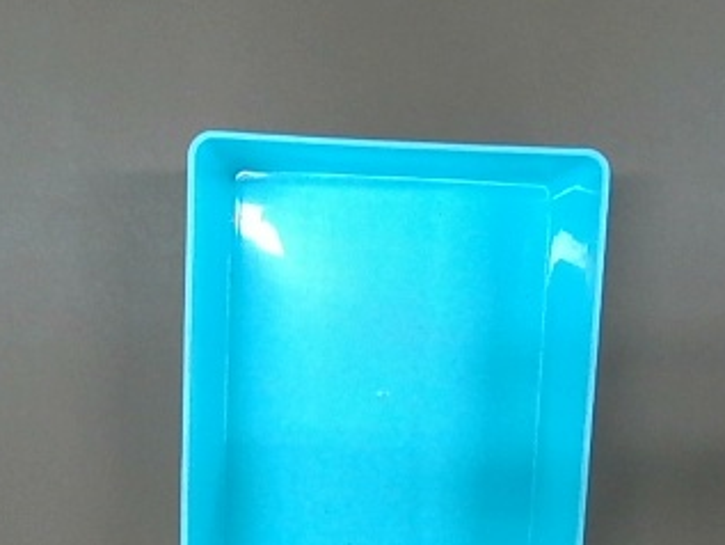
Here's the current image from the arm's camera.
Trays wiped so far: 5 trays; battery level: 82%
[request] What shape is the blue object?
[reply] Rectangular with rounded corners
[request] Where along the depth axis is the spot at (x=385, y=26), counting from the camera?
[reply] 61.8 cm
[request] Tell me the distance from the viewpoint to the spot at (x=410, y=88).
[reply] 61.8 cm
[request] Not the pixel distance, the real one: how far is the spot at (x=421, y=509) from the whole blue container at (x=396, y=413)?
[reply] 7.2 cm
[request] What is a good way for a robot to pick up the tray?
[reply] Grip it firmly by its rim or side wall and keep it level while lifting.
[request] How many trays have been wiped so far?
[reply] So far, 5 trays have been wiped.
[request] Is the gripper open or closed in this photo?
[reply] The gripper can't be seen in this photo, so there's no telling whether it is open or closed.
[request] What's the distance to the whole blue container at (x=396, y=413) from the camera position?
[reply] 61.7 cm
